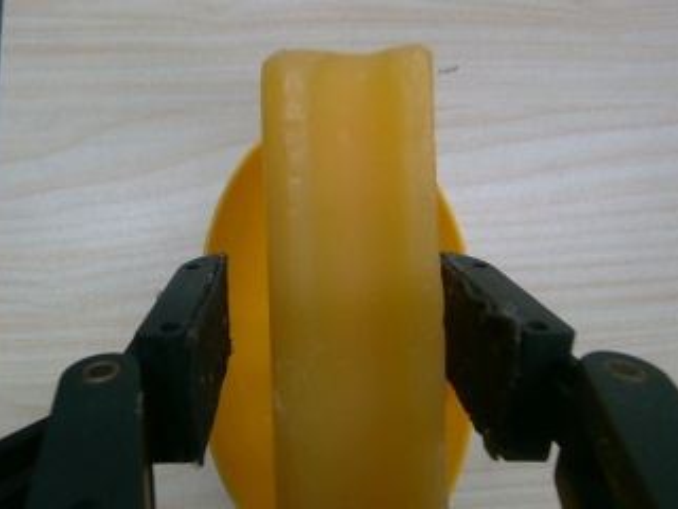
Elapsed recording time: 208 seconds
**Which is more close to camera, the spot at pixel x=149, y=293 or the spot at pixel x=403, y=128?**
spot at pixel x=403, y=128

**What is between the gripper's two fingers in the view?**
A long yellow object, with a yellow-orange rounded item behind it

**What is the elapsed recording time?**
208 seconds

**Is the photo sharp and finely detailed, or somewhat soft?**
The photo is somewhat soft, with limited fine detail.

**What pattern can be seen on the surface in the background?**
It has a pale wood-grain pattern with faint streaks.

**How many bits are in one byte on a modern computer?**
Eight bits

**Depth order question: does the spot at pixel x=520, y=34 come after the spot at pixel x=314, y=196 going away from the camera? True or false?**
true

